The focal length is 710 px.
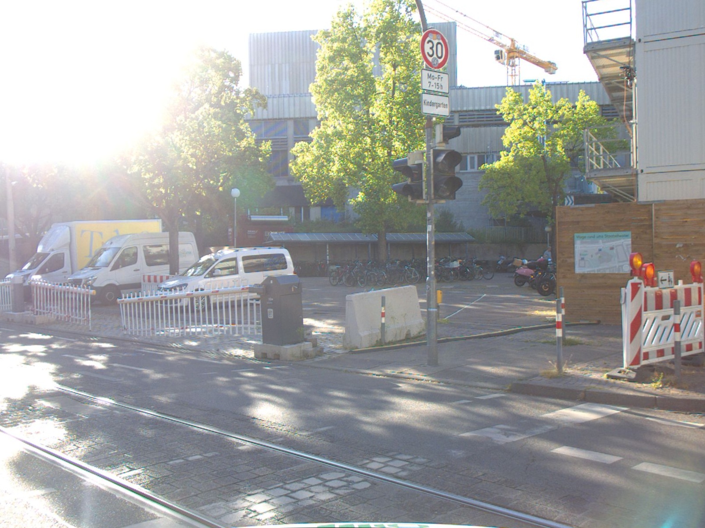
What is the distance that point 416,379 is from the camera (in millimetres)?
10316

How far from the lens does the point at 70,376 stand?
10419mm

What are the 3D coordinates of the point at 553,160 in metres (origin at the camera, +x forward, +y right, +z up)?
(43.89, 12.32, 6.05)

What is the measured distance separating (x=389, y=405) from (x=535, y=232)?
51.5 metres

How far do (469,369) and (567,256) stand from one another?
6.46 m

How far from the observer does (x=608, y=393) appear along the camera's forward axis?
8332 mm

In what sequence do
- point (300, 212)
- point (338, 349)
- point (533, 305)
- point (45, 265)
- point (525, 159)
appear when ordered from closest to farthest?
point (338, 349)
point (533, 305)
point (45, 265)
point (525, 159)
point (300, 212)

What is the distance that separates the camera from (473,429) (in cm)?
673

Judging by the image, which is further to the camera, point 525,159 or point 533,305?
point 525,159

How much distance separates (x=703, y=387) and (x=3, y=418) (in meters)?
7.79

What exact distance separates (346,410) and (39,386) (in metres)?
4.66

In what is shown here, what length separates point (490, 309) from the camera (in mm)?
19215

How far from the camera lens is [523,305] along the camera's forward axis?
66.8 feet

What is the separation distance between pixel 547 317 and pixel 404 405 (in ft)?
30.3

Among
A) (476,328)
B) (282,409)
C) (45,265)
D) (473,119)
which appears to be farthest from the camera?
(473,119)

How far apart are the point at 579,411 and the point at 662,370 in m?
2.61

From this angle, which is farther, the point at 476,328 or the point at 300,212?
the point at 300,212

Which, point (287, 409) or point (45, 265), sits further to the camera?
point (45, 265)

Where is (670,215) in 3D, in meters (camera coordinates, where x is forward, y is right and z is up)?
(14.67, 6.49, 0.95)

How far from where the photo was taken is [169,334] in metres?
16.3

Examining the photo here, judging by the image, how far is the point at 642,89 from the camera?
639 inches

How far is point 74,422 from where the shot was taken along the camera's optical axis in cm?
731

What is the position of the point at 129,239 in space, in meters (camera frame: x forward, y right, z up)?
(27.22, -8.59, 0.92)
